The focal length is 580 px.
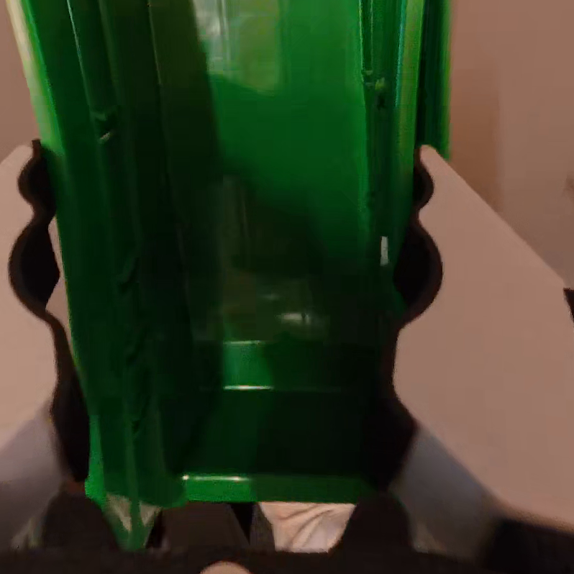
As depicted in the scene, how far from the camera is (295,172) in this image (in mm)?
211

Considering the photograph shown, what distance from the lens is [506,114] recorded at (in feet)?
1.433

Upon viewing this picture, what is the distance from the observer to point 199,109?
203 mm

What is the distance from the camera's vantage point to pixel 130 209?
177 millimetres

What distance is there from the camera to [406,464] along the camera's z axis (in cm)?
7.7

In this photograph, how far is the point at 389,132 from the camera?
141 millimetres

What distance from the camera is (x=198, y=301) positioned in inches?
9.21

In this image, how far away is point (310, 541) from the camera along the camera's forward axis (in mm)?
703
